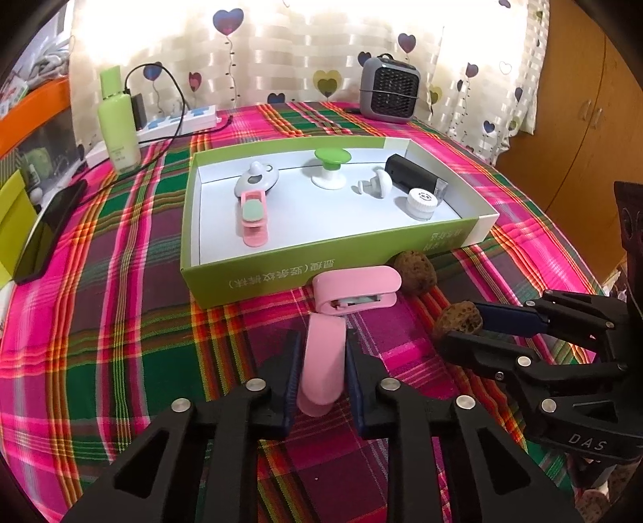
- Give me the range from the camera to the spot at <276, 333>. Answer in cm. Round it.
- Approx. 13 cm.
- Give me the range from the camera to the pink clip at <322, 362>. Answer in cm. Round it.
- Approx. 10 cm.
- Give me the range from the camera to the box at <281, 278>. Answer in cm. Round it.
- Approx. 13 cm.
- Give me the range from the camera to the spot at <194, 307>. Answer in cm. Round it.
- Approx. 13 cm.
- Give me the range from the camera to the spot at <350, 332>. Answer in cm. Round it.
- Approx. 11 cm.
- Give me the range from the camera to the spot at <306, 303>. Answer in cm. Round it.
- Approx. 14 cm.
